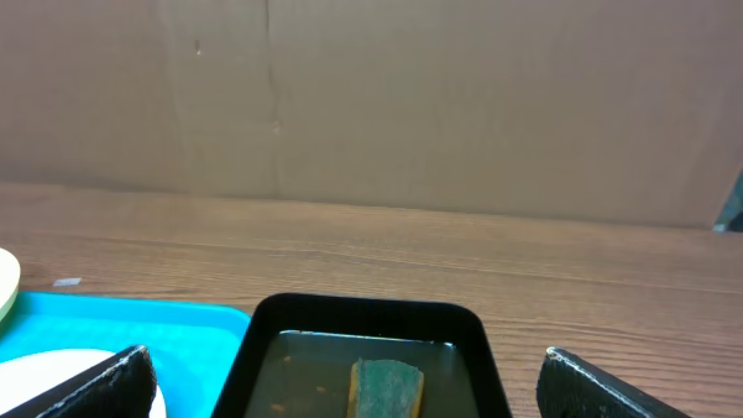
Question: To set a sponge in the same half of the image as the part of the white plate seen at (38, 371), should the robot put it in the right or left half?
Answer: Left.

Question: Would taping a card over the right half of the image leave the wet turquoise tray seen at (189, 333) mostly uncovered?
Answer: Yes.

